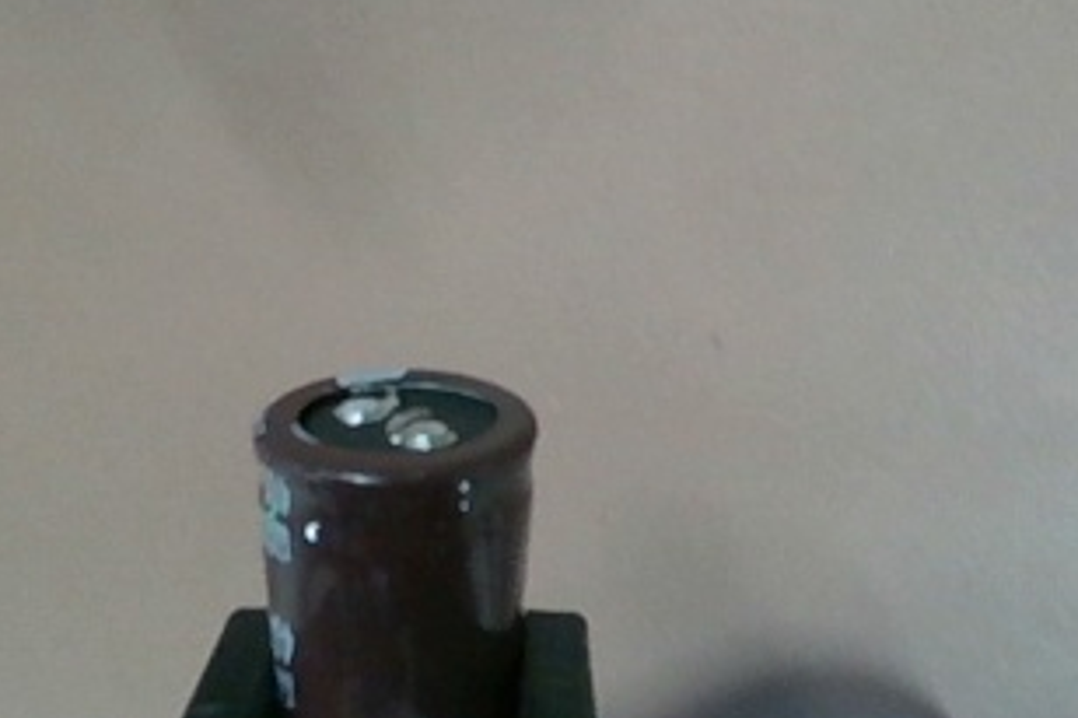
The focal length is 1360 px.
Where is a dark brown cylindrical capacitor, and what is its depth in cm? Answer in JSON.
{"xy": [393, 684], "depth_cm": 13.7}
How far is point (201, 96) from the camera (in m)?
0.317
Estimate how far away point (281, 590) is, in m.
0.141
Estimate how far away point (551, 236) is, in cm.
30.6
